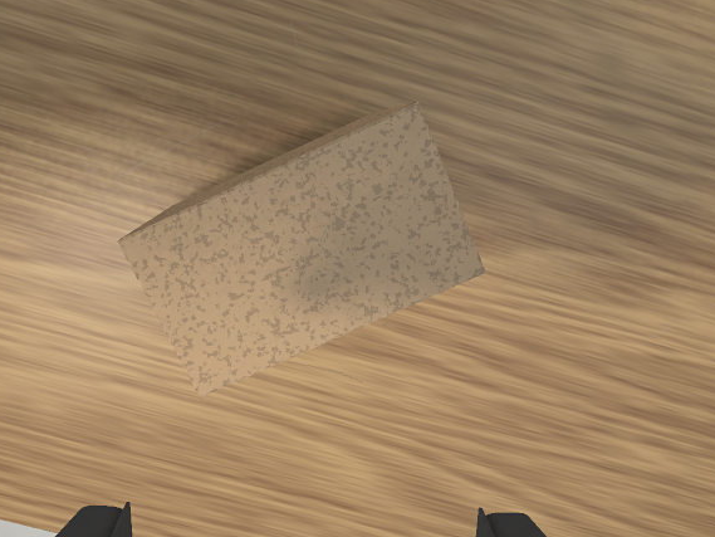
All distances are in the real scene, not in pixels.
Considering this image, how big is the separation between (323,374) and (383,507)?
77 millimetres

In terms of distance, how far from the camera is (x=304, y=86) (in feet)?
0.852

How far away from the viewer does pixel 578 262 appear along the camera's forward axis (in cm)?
29.1

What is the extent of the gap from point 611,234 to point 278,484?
0.196m

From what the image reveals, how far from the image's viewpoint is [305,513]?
0.996 ft

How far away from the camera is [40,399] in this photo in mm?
275

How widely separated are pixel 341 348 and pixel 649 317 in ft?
0.476

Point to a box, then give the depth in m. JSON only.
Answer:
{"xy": [304, 248], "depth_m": 0.181}

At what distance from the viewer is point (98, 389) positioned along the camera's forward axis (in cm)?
27.8

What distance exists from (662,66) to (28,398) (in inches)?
12.66

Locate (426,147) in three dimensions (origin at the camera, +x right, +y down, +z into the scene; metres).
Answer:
(0.020, -0.035, 0.178)

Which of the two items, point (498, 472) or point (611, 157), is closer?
point (611, 157)

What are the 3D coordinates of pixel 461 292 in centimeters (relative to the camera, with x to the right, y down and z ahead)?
(4.8, 1.1, 28.8)

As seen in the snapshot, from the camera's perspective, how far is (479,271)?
188mm

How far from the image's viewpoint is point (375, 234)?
18.2cm

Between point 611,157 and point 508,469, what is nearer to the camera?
point 611,157

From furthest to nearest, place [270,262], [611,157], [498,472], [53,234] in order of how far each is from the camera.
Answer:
[498,472]
[611,157]
[53,234]
[270,262]

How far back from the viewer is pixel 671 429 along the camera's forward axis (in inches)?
12.42
